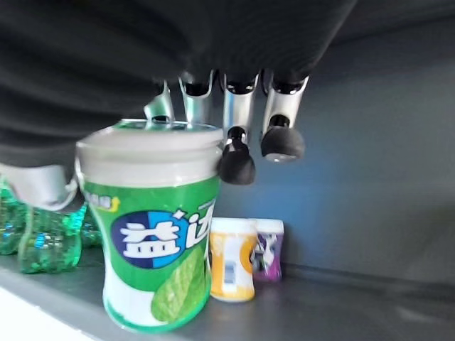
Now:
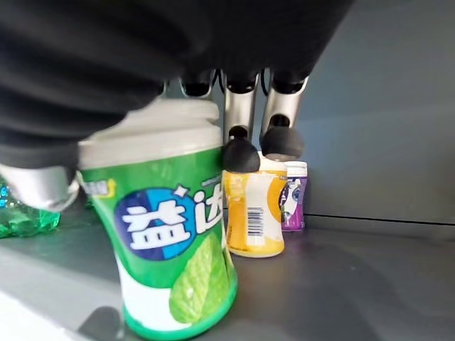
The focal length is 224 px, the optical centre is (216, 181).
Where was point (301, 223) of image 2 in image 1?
[278, 273]
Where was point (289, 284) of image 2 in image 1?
[248, 324]
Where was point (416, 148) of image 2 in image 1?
[371, 214]
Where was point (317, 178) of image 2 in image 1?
[294, 233]
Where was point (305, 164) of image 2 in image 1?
[282, 221]
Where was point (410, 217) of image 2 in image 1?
[370, 272]
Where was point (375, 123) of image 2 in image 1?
[338, 192]
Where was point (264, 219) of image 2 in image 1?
[237, 271]
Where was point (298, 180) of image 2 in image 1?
[274, 237]
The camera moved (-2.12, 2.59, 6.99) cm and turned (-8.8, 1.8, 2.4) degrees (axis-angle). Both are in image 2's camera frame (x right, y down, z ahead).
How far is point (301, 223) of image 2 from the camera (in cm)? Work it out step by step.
Match in image 1: (278, 273)
Lens distortion: small
Corrected for the turn = (278, 273) rotated by (8.8, -1.8, -2.4) degrees = (271, 232)
Parallax in x = 271 - 301 = -30 px
Pixels from centre = 271 - 216 = 55 px
Depth = (focal length × move right - pixels from centre × move ahead) / parallax = (224 × (-2.12) - 55 × 6.99) / (-30) = (-474.88 - 384.45) / (-30) = -859.33 / (-30) = 28.6 cm
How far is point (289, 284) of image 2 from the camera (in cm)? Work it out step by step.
Match in image 1: (248, 324)
Lens distortion: small
Corrected for the turn = (248, 324) rotated by (8.8, -1.8, -2.4) degrees = (243, 278)
Parallax in x = 243 - 289 = -46 px
Pixels from centre = 243 - 216 = 27 px
Depth = (focal length × move right - pixels from centre × move ahead) / parallax = (224 × (-2.12) - 27 × 6.99) / (-46) = (-474.88 - 188.73) / (-46) = -663.61 / (-46) = 14.4 cm
